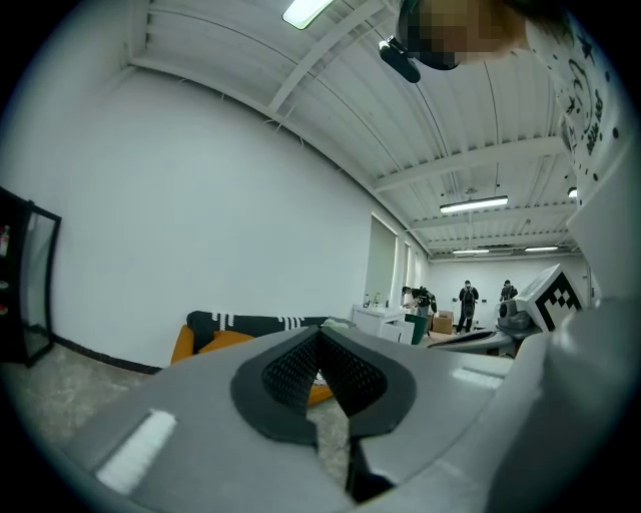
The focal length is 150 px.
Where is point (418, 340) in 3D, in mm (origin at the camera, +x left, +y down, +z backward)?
(-2056, 1832, -2613)

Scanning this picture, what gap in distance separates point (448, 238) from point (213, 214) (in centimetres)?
596.5

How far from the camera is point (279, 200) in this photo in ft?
4.837

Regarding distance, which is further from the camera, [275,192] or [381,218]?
[381,218]

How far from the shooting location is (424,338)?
322.6cm

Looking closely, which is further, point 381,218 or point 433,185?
point 381,218

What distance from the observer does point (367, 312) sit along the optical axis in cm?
194.9

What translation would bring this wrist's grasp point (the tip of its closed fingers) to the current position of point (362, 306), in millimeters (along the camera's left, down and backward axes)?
(-593, 711, -1978)

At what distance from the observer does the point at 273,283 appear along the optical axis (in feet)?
4.537

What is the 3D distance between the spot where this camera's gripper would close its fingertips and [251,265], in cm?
130.6

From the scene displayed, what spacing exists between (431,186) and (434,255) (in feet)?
14.890

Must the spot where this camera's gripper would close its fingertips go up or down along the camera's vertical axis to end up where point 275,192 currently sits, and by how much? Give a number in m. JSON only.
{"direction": "up", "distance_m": 0.673}

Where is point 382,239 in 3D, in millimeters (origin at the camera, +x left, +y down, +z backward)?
(-1355, -299, -3192)

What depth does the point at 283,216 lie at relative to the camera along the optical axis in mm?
1498

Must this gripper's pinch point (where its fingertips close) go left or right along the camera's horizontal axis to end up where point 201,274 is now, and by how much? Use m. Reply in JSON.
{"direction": "left", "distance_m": 0.923}

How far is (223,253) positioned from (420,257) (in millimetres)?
5695

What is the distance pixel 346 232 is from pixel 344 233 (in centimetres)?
5.5

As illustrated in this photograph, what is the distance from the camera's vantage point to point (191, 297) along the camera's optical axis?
0.918m

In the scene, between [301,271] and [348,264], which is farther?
[348,264]

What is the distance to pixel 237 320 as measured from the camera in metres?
1.082

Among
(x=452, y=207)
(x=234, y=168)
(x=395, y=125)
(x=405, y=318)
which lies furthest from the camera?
(x=405, y=318)

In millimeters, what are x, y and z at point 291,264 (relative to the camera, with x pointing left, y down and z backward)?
(292, 107, -1524)

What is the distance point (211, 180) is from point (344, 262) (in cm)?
175.3

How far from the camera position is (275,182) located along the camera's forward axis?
4.769 feet

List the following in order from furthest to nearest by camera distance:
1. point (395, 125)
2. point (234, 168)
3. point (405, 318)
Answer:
point (405, 318), point (395, 125), point (234, 168)

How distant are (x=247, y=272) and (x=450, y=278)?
6.911m

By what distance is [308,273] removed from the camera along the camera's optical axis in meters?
1.655
